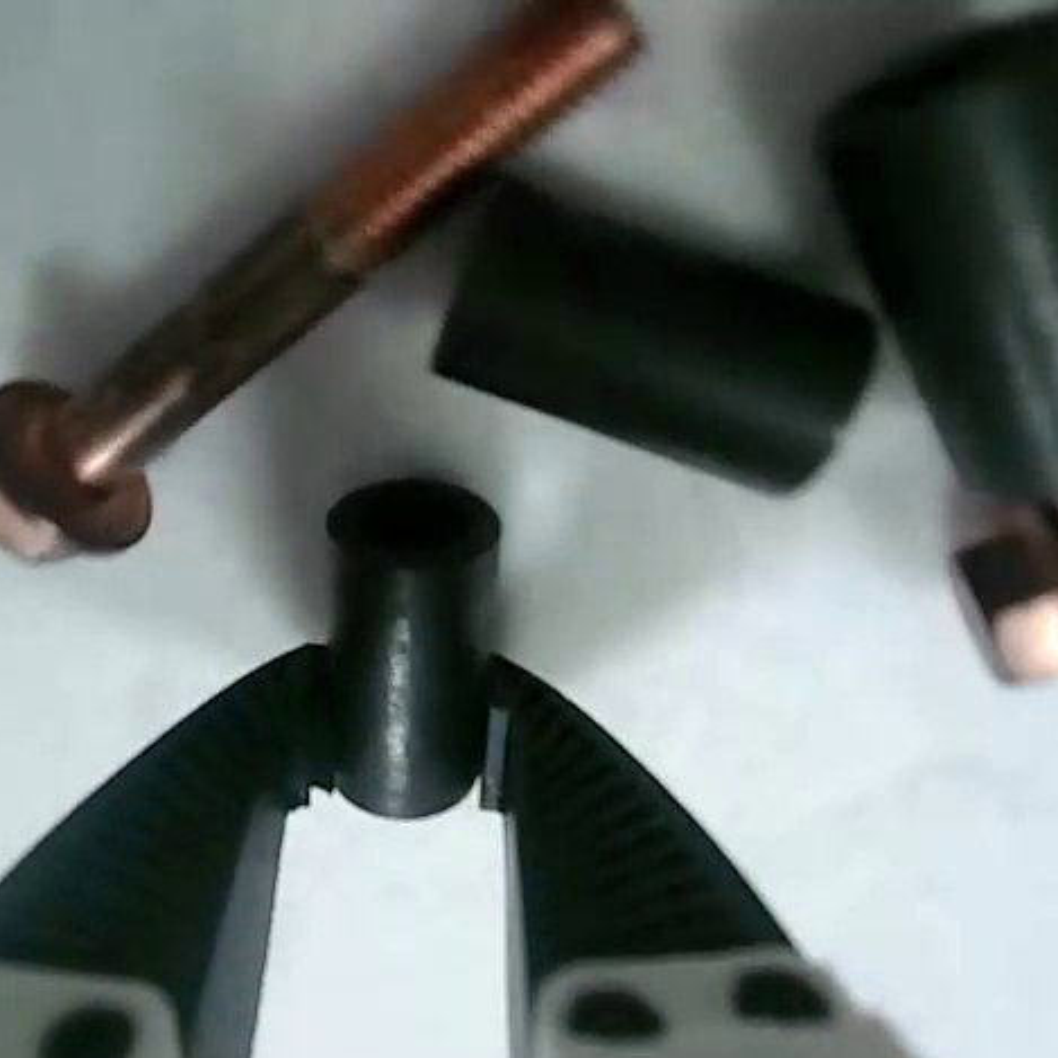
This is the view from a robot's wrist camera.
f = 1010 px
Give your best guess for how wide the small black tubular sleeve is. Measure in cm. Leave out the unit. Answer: 1.7
